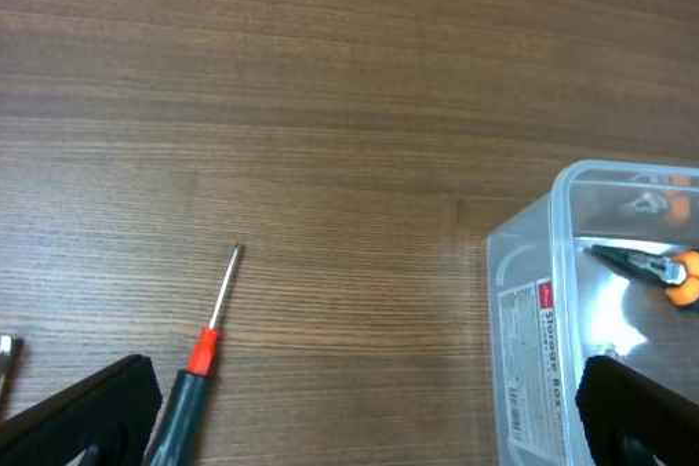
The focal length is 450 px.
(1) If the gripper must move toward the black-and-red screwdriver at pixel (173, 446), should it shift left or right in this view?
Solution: left
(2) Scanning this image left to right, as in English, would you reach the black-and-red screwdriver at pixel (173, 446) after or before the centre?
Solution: before
